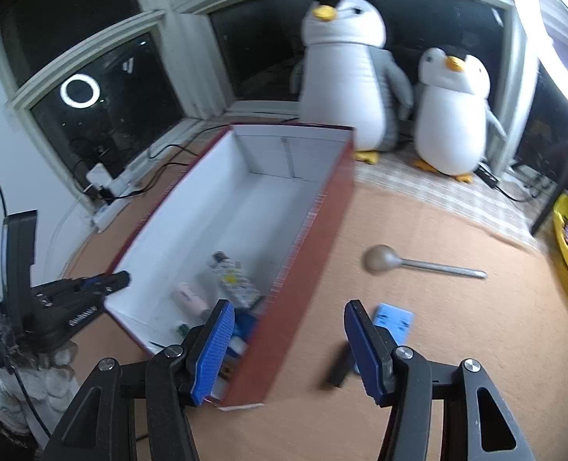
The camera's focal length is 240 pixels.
Of the spot at pixel (403, 286) and the spot at pixel (352, 394), the one nearer the lens is the spot at pixel (352, 394).
Of the spot at pixel (284, 263) and the spot at pixel (214, 117), the camera is farther from the spot at pixel (214, 117).
The depth of the spot at pixel (479, 267) is 0.23 metres.
Compared with the spot at pixel (309, 244), the spot at pixel (90, 240) is farther from the lens by 0.22 metres.
The segment joining the spot at pixel (403, 286) and the spot at pixel (284, 263) has a length of 0.15 metres.
